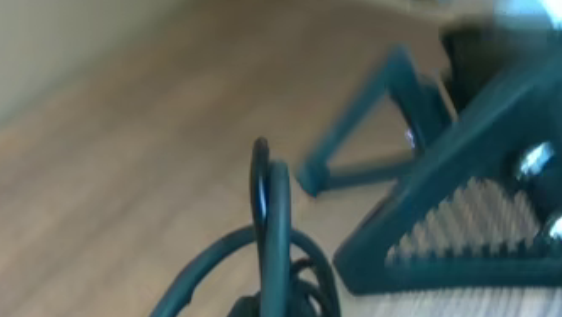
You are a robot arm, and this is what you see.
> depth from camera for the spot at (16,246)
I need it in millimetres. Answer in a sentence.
Measured from the camera, the spot at (16,246) is 550 millimetres away.
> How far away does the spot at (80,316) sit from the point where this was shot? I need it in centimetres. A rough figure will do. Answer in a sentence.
The spot at (80,316) appears at a camera distance of 49 centimetres.
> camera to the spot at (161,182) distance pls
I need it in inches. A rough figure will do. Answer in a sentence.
The camera is separated from the spot at (161,182) by 24 inches.
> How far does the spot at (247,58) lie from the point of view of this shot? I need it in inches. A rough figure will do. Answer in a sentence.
The spot at (247,58) has a depth from the camera of 31 inches.
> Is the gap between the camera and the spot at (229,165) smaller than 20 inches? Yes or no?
No
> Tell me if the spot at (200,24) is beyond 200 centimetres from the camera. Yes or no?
No
